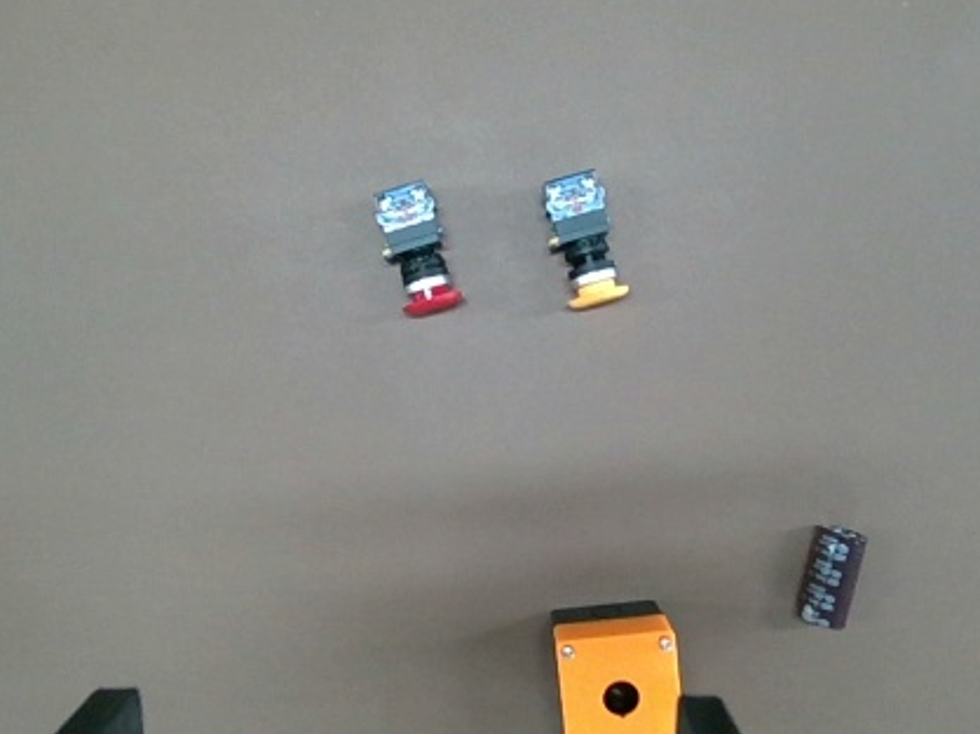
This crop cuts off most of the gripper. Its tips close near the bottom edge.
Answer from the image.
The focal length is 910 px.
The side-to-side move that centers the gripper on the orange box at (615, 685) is 4 inches right.
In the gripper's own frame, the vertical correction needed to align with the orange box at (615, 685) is 7 inches down.
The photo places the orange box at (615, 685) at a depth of 22 inches.
